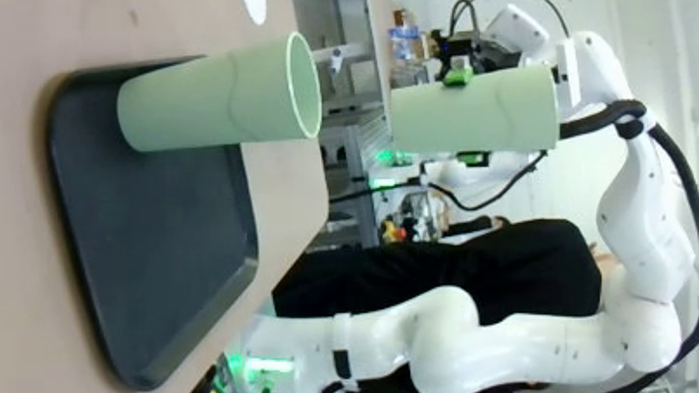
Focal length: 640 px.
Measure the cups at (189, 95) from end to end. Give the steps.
Actual span ≈ 17.3 cm
Endpoints: (118, 102), (318, 84)
Span in the image = √((318 − 118)² + (102 − 84)²) = 201 px
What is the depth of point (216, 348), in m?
0.650
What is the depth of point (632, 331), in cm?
89.4
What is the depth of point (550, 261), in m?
1.252
